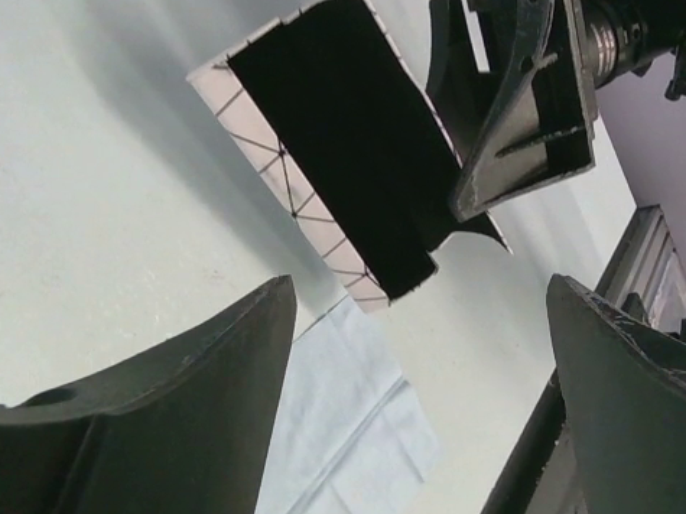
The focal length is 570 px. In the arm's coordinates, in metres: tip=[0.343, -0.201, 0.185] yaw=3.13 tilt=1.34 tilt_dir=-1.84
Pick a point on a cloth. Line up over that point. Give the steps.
Cloth: at (354, 449)
Going straight down, the gripper lands at: (142, 333)
Gap right in the picture ≈ 0.136 m
Gap up in the picture ≈ -0.056 m
Picture right, in the arm's axes = (cos(yaw), sin(yaw)) = (cos(3.13), sin(3.13)) = (-1.000, 0.012)
Picture up, in the arm's axes = (-sin(yaw), cos(yaw)) = (-0.012, -1.000)
Move = gap right · picture right + gap up · picture up = 0.136 · (-1.000, 0.012) + (-0.056) · (-0.012, -1.000) = (-0.135, 0.058) m
New position = tip + move = (0.343, -0.201) + (-0.135, 0.058) = (0.208, -0.143) m
Distance to move = √((-0.135)² + 0.058²) = 0.147 m
Lined up already (within 0.02 m)? 0.147 ≥ 0.02, so no
